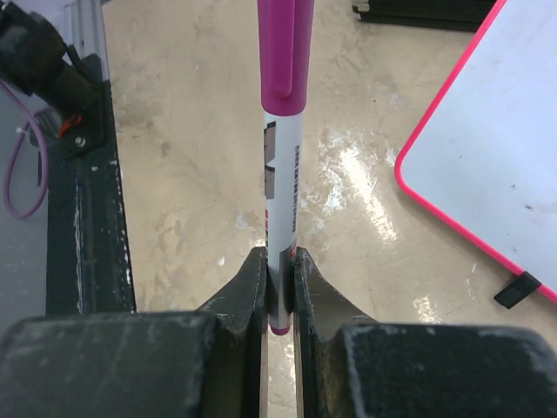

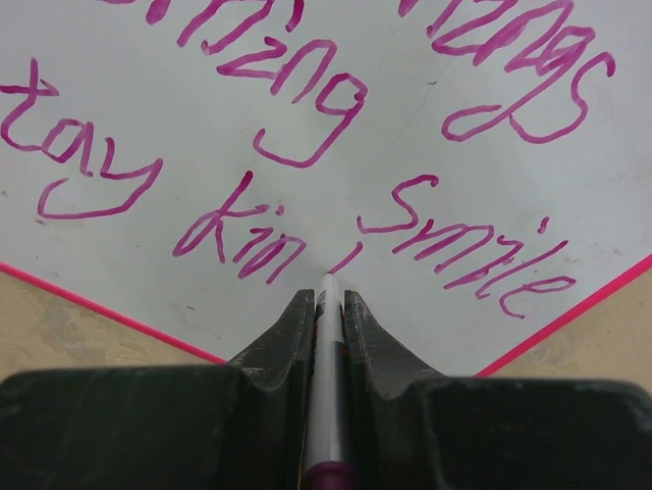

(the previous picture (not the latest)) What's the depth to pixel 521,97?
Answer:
24.3 centimeters
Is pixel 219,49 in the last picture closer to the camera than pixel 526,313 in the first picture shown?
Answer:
yes
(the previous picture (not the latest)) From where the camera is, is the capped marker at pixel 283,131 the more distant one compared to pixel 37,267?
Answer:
no
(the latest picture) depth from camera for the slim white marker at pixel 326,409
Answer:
8.3 centimeters
